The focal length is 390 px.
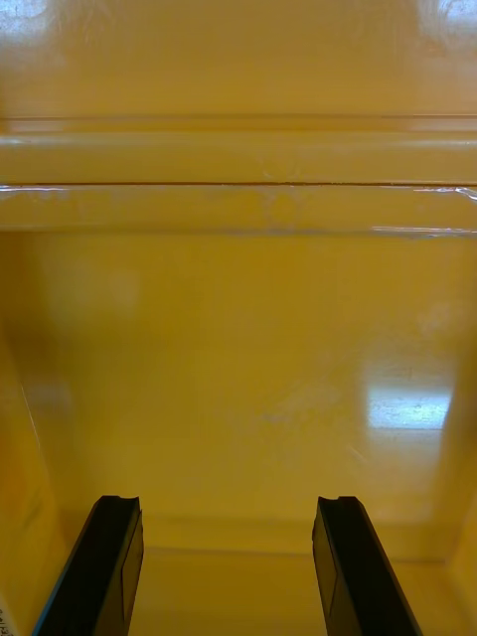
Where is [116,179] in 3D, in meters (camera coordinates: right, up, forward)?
(-0.036, 0.044, 0.123)

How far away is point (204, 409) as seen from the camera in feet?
0.81

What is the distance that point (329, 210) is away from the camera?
12.3 cm

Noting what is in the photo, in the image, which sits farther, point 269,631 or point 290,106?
point 269,631

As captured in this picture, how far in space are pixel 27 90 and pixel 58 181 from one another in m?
0.08

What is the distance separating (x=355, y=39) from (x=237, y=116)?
5.5 centimetres

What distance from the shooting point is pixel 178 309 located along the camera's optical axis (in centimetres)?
21.5

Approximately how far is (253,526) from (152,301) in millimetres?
192

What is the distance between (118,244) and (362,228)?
12.5cm

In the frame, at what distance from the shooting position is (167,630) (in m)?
0.26

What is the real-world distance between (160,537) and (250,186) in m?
0.28

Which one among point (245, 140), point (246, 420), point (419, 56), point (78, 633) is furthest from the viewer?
point (246, 420)

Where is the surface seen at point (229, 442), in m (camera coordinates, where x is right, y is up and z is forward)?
(-0.001, -0.082, 0.256)

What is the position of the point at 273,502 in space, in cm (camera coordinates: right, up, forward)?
(3.1, -13.2, 27.9)

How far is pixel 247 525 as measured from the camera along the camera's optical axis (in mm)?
291

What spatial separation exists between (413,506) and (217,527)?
14.3cm

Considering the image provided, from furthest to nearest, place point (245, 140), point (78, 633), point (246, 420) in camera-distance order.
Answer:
1. point (246, 420)
2. point (245, 140)
3. point (78, 633)

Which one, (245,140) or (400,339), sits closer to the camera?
(245,140)

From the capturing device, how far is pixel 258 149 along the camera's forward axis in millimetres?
116

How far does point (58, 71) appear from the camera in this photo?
0.17 m

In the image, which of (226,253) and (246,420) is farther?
(246,420)

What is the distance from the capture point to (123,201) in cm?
12.6

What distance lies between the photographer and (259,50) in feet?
0.53
